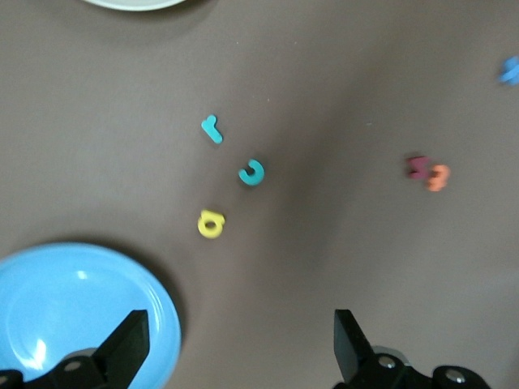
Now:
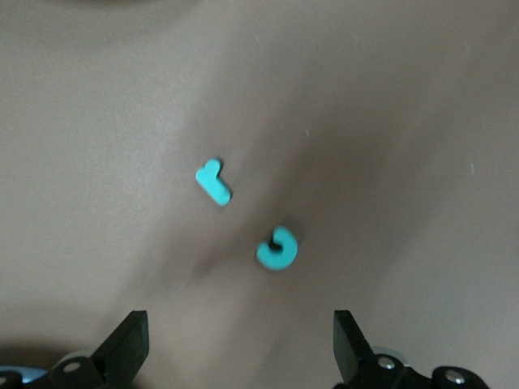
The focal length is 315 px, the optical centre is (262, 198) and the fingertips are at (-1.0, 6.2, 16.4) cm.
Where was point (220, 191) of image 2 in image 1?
[216, 135]
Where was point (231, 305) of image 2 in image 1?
[224, 205]
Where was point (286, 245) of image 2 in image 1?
[257, 170]
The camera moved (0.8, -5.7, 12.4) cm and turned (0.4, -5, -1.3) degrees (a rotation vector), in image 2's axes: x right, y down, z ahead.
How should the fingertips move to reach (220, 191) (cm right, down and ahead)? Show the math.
In image 1: (216, 135)
Lens distortion: small
Without the rotation = (216, 135) rotated by (-0.4, 5, 1.3) degrees = (245, 137)
Shift in y = 137 − 191 = -54 px
Pixels from centre = 137 − 198 = -61 px
Depth = (focal length × move down − pixels from centre × move ahead) ÷ shift = (315 × (-5.7) − (-61) × 12.4) ÷ (-54) = (-1795.5 − (-756.4)) ÷ (-54) = -1039.1 ÷ (-54) = 19.2 cm
Right of the camera = (x − centre x) × depth ÷ focal length = (220 − 262) × 19.2 ÷ 315 = -2.6 cm
Down from the camera = (y − centre y) × depth ÷ focal length = (191 − 198) × 19.2 ÷ 315 = -0.4 cm
From the fingertips = (right, down, depth) − fingertips = (-2.6, -0.4, 19.2) − (-1.0, 6.2, 16.4) = (-1.6, -6.6, 2.8) cm
If I closed now, would that point be between the fingertips? no
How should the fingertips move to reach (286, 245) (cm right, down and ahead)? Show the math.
In image 1: (257, 170)
Lens distortion: small
Without the rotation = (257, 170) rotated by (-0.4, 5, 1.3) degrees = (285, 172)
Shift in y = 172 − 245 = -73 px
Pixels from centre = 172 − 198 = -26 px
Depth = (focal length × move down − pixels from centre × move ahead) ÷ shift = (315 × (-5.7) − (-26) × 12.4) ÷ (-73) = (-1795.5 − (-322.4)) ÷ (-73) = -1473.1 ÷ (-73) = 20.2 cm
Right of the camera = (x − centre x) × depth ÷ focal length = (286 − 262) × 20.2 ÷ 315 = 1.5 cm
Down from the camera = (y − centre y) × depth ÷ focal length = (245 − 198) × 20.2 ÷ 315 = 3.0 cm
From the fingertips = (right, down, depth) − fingertips = (1.5, 3.0, 20.2) − (-1.0, 6.2, 16.4) = (2.5, -3.2, 3.8) cm
If I closed now, would that point be between the fingertips? no
